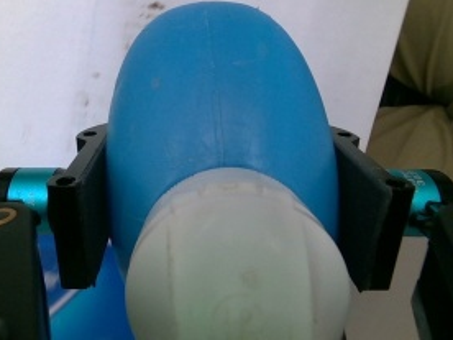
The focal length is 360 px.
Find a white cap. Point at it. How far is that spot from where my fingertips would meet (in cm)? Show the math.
Where the fingertips would meet: pixel (212, 166), depth ~ 11.4 cm
White cap: pixel (238, 276), depth ~ 5.5 cm
Forward = object depth - fingertip depth = 5.5 - 11.4 = -5.9 cm
Right of the fingertips ~ -0.1 cm
Down from the fingertips ~ 1.3 cm
Straight-line distance = sqrt(forward**2 + right**2 + down**2) = sqrt((-5.9)**2 + (-0.1)**2 + 1.3**2) = 6.0 cm
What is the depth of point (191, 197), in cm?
6.5
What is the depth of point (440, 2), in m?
0.441
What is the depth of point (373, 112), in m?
0.348
